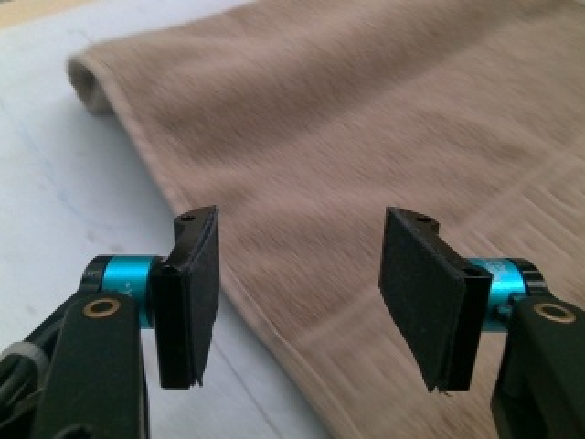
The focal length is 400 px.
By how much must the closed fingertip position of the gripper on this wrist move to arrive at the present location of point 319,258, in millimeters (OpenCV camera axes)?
(10, 9, 59)

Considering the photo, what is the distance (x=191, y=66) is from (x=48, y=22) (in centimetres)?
14.6

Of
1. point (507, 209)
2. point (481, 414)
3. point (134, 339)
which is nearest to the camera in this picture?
point (134, 339)

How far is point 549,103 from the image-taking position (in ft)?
0.82

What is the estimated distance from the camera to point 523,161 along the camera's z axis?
0.23m

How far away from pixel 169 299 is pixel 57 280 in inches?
4.62

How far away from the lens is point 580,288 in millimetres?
185

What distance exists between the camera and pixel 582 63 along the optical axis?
272mm

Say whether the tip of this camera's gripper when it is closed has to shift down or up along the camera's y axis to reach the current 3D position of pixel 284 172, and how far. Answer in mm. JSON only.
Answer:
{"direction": "up", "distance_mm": 30}

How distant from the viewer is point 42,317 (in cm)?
15.1

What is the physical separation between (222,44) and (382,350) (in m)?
0.18

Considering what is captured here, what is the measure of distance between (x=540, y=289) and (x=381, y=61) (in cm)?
19.7

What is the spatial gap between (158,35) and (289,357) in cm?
18.2

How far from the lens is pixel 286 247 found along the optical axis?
17.4 centimetres

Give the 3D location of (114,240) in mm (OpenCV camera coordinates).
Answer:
(-81, 10, 174)

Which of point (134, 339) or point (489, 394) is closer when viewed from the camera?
point (134, 339)

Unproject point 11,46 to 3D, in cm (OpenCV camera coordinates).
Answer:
(-18.7, -11.5, 24.9)

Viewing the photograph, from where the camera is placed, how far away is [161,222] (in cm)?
18.2

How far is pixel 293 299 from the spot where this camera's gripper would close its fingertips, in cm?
5.5

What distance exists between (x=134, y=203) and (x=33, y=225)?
46 millimetres

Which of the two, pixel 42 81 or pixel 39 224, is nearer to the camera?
pixel 39 224

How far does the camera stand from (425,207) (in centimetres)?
19.6

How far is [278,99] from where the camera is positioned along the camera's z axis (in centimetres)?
21.6

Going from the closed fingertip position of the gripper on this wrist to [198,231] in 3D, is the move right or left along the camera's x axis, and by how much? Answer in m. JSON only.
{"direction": "left", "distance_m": 0.022}

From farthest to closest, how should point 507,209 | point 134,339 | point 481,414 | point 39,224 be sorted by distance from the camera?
1. point 507,209
2. point 39,224
3. point 481,414
4. point 134,339

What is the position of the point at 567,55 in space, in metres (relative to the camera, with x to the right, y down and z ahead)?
(0.181, -0.108, 0.275)

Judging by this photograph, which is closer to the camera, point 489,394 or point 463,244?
point 489,394
